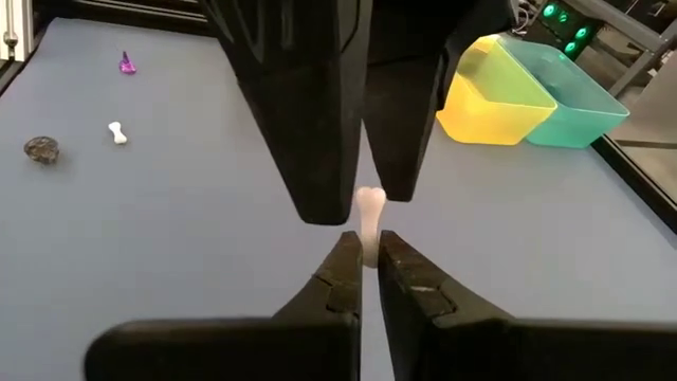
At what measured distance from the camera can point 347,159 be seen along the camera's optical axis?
0.274 ft

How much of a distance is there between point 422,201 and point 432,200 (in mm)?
12

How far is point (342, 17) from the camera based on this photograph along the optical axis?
70mm

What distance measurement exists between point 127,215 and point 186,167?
65mm

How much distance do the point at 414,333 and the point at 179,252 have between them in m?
0.231

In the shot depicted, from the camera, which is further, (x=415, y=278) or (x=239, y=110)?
(x=239, y=110)

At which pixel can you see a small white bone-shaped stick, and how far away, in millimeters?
[369, 212], 111 millimeters

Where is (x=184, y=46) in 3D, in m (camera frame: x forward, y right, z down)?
(0.438, -0.194, -0.183)

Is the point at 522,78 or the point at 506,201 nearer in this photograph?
the point at 506,201

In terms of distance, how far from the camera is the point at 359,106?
8.3 centimetres

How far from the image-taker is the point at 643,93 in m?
2.330

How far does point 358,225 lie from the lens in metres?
0.311

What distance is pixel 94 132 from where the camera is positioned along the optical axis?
31.2 centimetres

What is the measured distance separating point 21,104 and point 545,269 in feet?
1.690

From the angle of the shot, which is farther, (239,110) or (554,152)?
(554,152)

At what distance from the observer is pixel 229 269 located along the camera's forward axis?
257 mm

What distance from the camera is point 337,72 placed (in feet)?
0.242

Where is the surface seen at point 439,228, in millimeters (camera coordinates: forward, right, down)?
(335, 100, 38)
